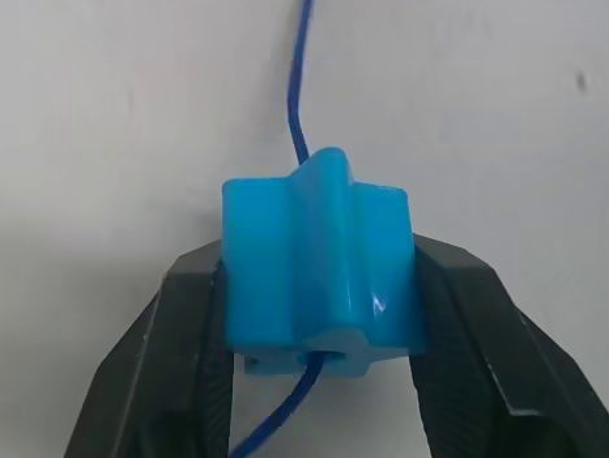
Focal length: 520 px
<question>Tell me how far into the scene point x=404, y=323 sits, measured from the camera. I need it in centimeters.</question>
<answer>8.0</answer>
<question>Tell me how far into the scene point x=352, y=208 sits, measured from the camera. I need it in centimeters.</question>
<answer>8.2</answer>
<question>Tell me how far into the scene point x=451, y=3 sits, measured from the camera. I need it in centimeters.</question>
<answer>14.2</answer>
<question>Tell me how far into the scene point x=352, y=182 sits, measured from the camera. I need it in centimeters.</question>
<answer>8.6</answer>
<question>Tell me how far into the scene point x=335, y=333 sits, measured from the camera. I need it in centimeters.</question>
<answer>7.4</answer>
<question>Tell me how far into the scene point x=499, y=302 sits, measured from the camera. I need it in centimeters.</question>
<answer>7.2</answer>
